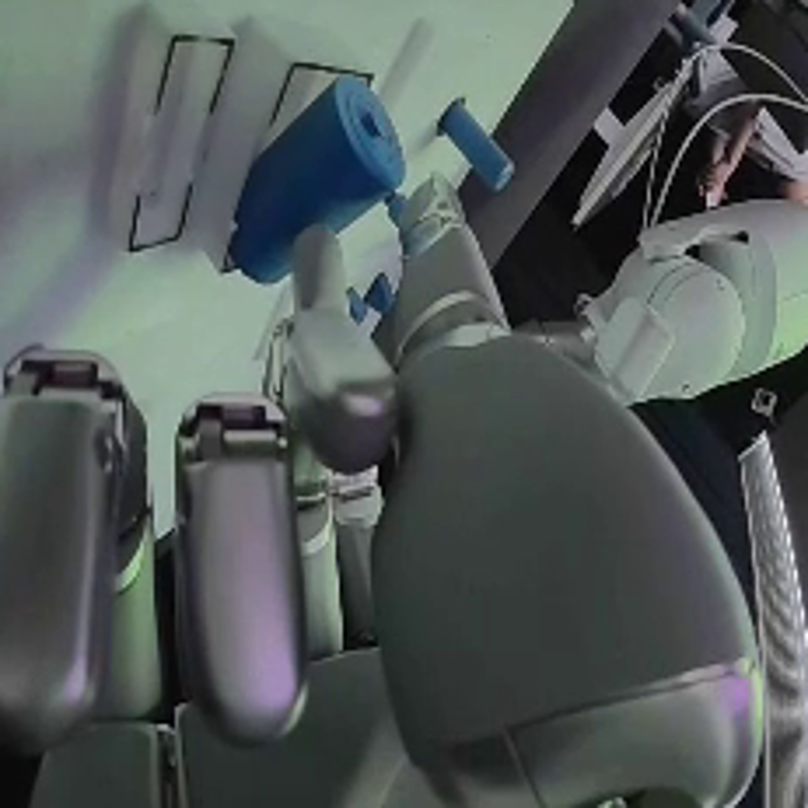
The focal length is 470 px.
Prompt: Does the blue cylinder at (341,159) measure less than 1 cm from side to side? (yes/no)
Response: no

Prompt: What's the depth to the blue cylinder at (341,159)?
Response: 11.7 cm

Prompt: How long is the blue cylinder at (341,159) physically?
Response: 5.7 cm

